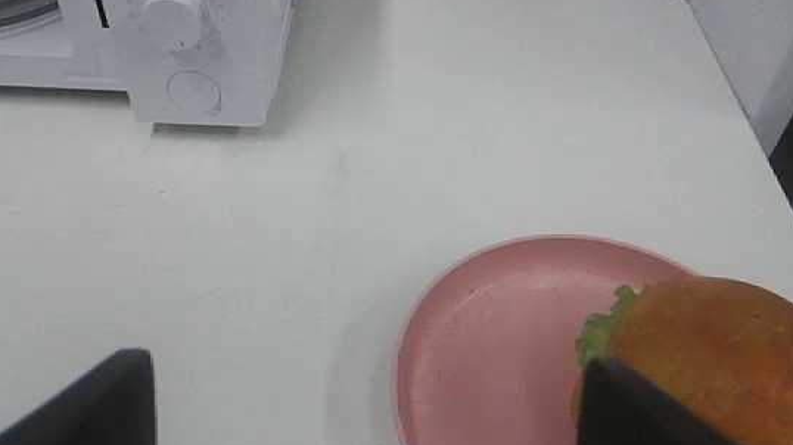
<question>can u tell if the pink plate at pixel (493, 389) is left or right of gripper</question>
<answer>right</answer>
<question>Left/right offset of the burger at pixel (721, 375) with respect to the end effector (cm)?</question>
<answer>right by 12.5</answer>
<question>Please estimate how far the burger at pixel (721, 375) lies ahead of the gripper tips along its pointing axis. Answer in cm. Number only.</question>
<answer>12.1</answer>
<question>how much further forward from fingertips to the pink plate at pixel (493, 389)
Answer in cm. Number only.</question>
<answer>22.0</answer>
